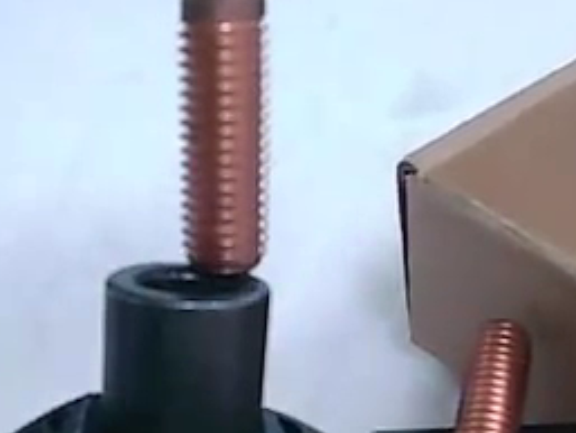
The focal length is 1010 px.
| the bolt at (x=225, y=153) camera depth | 0.12 meters |
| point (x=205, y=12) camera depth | 0.12 meters |
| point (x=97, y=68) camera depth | 0.41 meters |
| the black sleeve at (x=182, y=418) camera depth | 0.12 meters |
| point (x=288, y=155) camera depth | 0.31 meters |
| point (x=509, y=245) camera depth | 0.17 meters |
